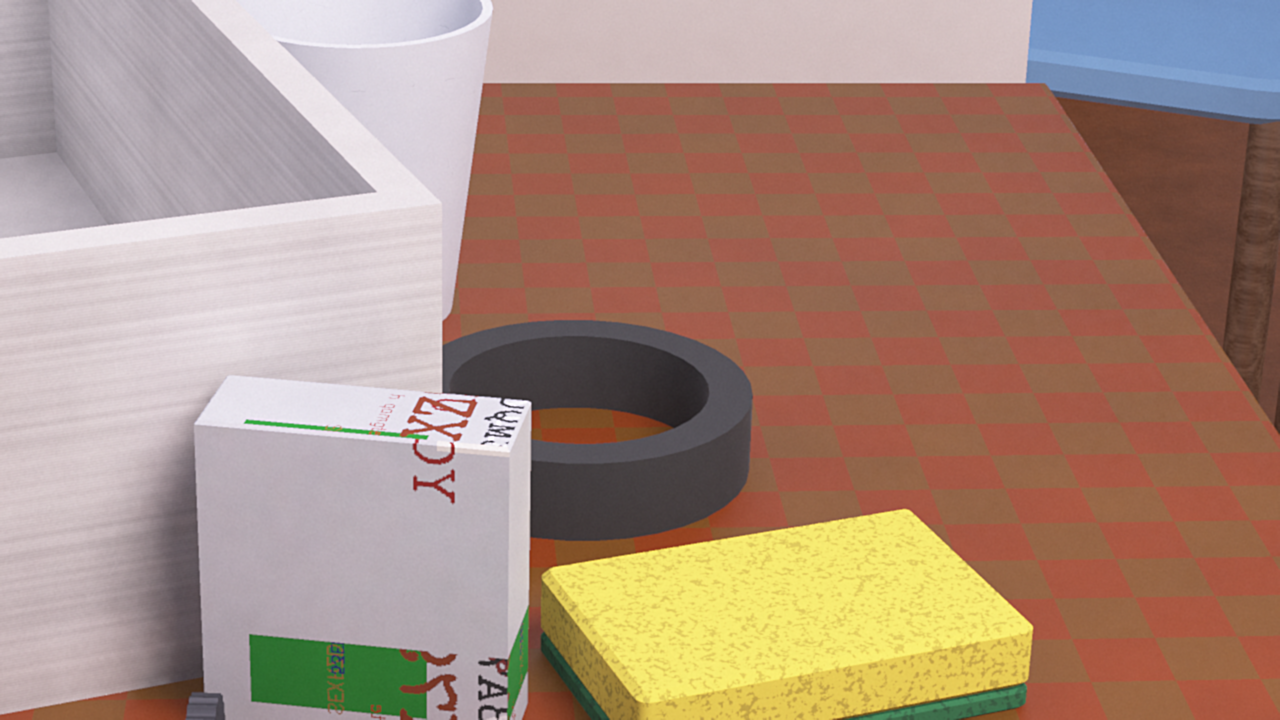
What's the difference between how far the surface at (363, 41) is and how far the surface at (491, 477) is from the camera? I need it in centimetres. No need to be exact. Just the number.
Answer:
29
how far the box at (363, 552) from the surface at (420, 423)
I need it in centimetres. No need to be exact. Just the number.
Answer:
3
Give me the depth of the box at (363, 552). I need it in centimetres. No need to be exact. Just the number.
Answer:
67
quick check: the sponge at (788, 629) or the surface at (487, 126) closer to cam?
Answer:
sponge at (788, 629)
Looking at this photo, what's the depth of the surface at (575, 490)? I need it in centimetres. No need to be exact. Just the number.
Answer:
79
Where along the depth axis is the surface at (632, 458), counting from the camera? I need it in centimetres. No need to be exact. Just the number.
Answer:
79
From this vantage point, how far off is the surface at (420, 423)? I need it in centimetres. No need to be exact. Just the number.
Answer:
67
